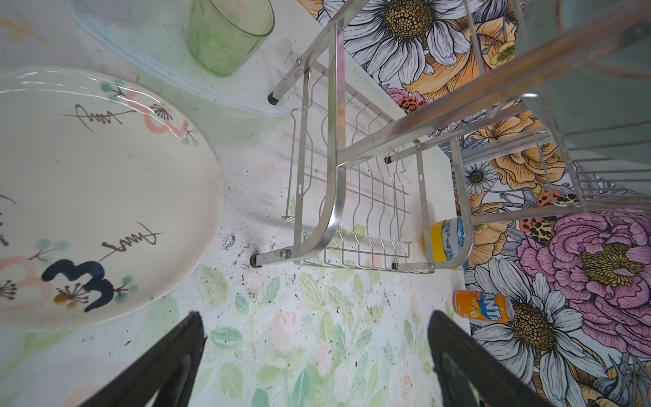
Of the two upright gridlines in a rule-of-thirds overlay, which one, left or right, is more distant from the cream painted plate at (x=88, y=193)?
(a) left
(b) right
b
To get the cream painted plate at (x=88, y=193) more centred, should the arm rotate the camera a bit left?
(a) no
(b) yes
b
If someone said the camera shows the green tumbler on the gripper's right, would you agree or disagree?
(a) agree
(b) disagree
b
